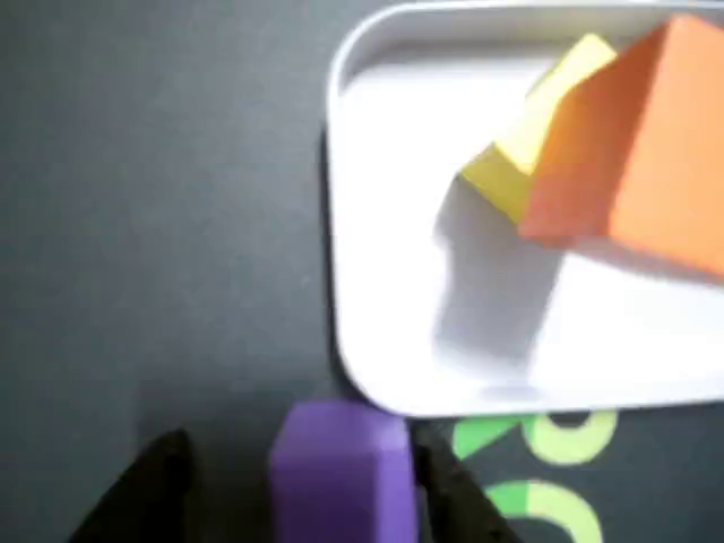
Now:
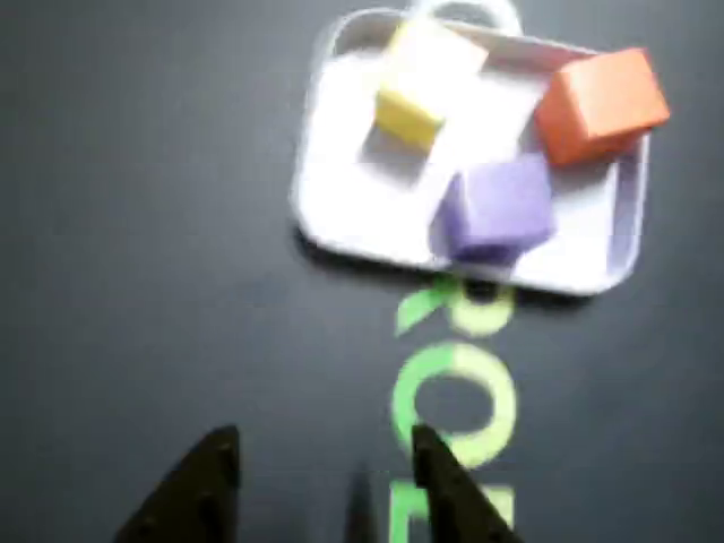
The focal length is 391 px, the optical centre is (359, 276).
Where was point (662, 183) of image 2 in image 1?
out of view
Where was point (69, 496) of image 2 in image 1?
out of view
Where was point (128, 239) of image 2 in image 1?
[87, 301]
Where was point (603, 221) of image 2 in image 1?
out of view
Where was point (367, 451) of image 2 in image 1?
out of view
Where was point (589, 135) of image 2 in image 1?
out of view
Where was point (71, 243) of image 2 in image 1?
[18, 307]
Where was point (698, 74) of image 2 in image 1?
out of view
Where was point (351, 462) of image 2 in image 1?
out of view
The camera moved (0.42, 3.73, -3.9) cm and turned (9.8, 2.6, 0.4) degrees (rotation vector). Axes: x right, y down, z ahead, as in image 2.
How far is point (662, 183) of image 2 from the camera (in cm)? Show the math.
In image 1: out of view, so can't triangulate
Depth by eye ≈ 15.3 cm
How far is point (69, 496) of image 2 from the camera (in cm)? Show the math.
In image 1: out of view, so can't triangulate
Depth by eye ≈ 12.8 cm
